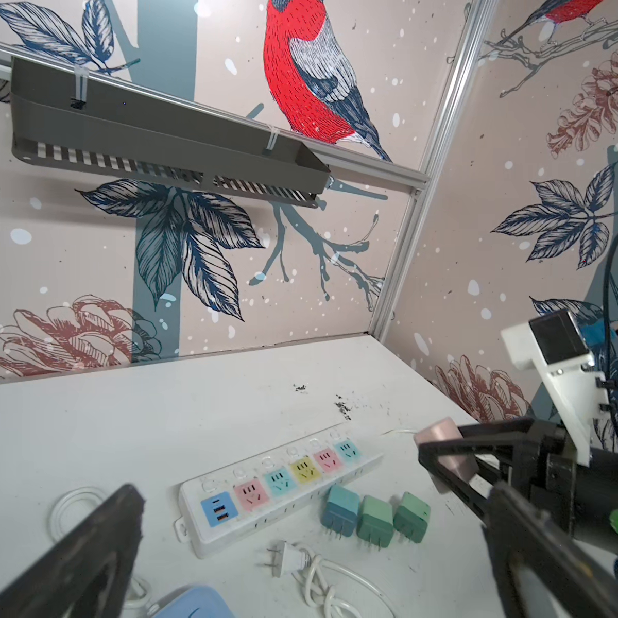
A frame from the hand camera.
Query: Find the depth of the blue socket block at pixel (339, 518). [inches]
Result: 17.3
Query: wondering how long the long white power strip at pixel (243, 496) is
[inches]
Result: 11.2
Query: depth from camera for the teal plug at pixel (411, 518)
[inches]
Result: 18.1
Query: Find the depth of the long white power strip at pixel (243, 496). [inches]
Result: 16.7
